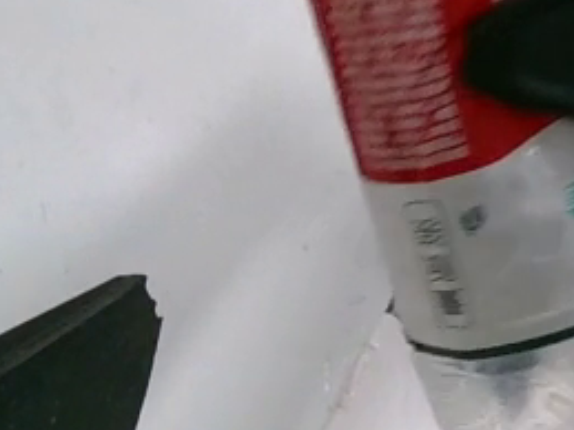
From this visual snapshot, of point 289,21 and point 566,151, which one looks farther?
point 289,21

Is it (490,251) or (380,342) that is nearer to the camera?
(490,251)

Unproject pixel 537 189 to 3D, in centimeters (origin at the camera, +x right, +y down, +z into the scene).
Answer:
(4.5, -0.5, 15.2)

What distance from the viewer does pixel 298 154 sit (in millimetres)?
671

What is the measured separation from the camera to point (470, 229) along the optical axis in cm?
15.6

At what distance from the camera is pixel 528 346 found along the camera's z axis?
0.536 ft

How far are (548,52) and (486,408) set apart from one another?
7.6 cm

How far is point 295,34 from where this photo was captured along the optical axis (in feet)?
2.491

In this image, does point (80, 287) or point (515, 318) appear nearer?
point (515, 318)

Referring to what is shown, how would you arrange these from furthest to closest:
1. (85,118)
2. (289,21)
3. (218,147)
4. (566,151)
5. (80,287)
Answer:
(289,21) → (218,147) → (85,118) → (80,287) → (566,151)

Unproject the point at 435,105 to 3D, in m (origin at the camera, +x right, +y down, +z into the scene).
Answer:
(0.026, -0.019, 0.148)

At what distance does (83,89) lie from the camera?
596 mm

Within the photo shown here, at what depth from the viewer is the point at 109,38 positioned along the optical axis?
25.04 inches

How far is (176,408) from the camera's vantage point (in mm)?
496

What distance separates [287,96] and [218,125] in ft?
0.270

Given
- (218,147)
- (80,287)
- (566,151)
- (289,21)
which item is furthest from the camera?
(289,21)

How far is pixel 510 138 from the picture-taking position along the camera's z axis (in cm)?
14.9

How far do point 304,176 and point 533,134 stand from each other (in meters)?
0.511

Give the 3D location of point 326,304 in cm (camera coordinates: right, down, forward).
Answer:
(2.9, 6.1, 59.8)

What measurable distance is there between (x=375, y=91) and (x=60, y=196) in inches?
16.27

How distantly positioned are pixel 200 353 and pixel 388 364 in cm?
13.7

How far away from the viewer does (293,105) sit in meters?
0.702
